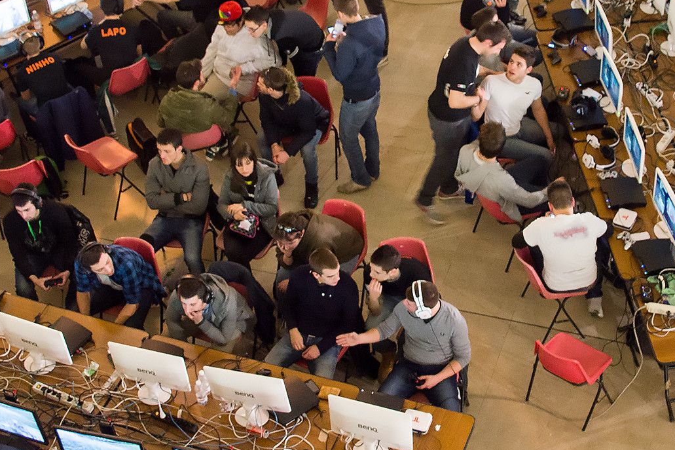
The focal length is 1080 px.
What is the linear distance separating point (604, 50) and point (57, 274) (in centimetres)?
426

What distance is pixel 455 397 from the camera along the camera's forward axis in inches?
257

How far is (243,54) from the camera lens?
8.35m

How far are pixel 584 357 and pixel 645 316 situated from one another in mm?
476

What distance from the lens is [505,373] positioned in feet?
23.7

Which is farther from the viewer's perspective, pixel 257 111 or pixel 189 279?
pixel 257 111

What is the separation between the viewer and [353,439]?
19.6 ft

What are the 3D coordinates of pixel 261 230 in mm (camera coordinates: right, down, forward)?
(-517, 35, 7445)

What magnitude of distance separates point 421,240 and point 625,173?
154cm

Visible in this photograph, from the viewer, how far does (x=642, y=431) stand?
6772 millimetres

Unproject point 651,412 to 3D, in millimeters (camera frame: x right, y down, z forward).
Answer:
(2000, 1197, 6869)

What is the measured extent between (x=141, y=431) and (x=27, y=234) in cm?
179

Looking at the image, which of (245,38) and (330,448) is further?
(245,38)

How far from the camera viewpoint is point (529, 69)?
25.9ft

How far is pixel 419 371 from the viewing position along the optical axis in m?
6.50

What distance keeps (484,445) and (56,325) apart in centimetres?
275

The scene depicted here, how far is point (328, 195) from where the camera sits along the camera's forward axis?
8.68 meters

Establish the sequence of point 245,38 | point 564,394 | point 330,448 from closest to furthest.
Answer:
point 330,448
point 564,394
point 245,38

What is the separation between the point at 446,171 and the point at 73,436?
3634 mm

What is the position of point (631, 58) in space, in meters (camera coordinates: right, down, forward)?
(2.27, -1.29, 8.30)

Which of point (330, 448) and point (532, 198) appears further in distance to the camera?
point (532, 198)

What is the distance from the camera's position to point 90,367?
21.5ft

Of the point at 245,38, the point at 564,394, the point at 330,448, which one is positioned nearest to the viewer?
the point at 330,448
